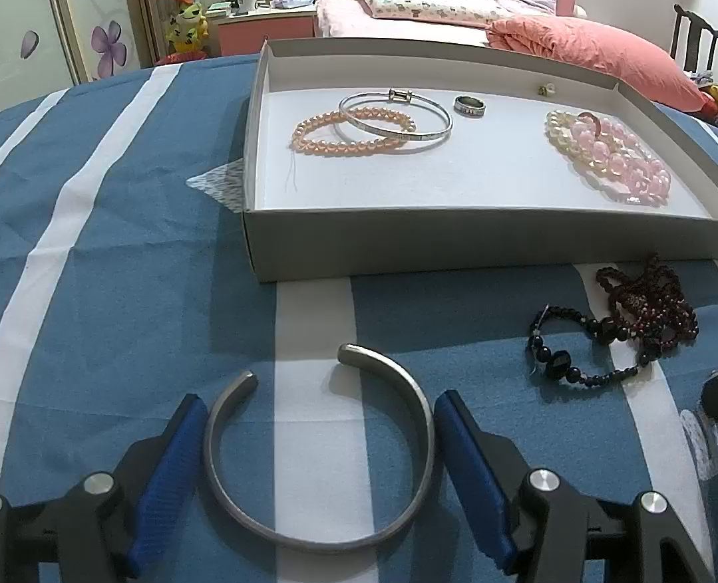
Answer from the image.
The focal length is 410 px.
nearer the camera? pixel (282, 582) or pixel (121, 151)
Reply in plain English.
Pretty sure it's pixel (282, 582).
So which is further, pixel (255, 9) or pixel (370, 102)? Reply in plain English.
Farther: pixel (255, 9)
How far does pixel (8, 248) lie from the point of view of this shot? Reply in plain English.
Approximately 16 centimetres.
What's the distance from my viewpoint to pixel (517, 429)? Reply in plain English.
Around 12 centimetres.
Would you say pixel (16, 425) sits under 20 centimetres away from the camera? Reply YES or NO.
YES
